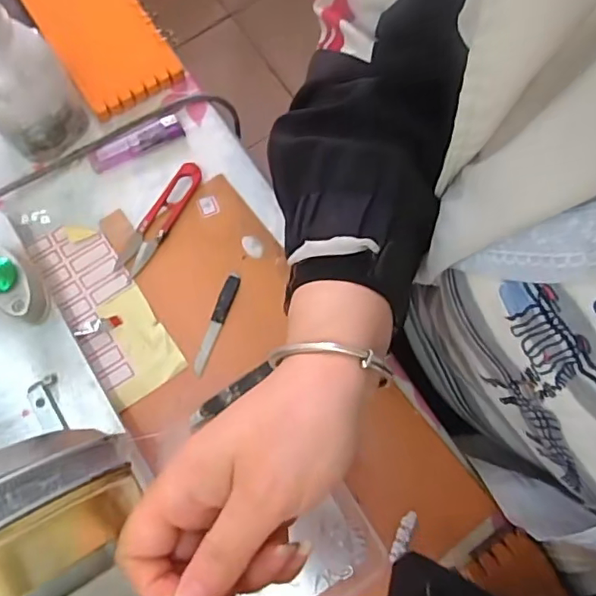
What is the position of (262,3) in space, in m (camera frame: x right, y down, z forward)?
(-0.081, -0.679, 1.231)

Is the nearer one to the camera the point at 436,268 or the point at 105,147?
the point at 436,268

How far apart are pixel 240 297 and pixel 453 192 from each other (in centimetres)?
19.5

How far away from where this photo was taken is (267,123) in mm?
1201

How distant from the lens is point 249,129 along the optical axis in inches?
46.54

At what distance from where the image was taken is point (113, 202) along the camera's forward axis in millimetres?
419

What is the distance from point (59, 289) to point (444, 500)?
0.319 metres

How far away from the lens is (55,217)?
16.26 inches

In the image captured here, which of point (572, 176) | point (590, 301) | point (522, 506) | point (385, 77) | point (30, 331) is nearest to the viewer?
point (572, 176)

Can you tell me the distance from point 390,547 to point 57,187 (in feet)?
1.188

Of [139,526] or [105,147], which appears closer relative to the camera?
[139,526]

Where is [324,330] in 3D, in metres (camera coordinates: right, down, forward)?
(0.012, 0.014, 0.238)

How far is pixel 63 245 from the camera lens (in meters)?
0.408

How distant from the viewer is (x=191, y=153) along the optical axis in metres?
0.429

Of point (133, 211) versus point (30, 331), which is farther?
point (133, 211)

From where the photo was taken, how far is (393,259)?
0.848 feet

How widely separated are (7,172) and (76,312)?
13.5 centimetres

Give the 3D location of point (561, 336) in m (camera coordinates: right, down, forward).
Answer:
(0.117, 0.017, 0.238)

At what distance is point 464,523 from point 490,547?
2.5 cm

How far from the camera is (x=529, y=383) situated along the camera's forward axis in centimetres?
26.3

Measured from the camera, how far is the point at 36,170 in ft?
1.371

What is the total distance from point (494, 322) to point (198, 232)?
0.239 metres

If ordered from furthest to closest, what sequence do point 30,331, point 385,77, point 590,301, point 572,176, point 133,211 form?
1. point 133,211
2. point 30,331
3. point 385,77
4. point 590,301
5. point 572,176
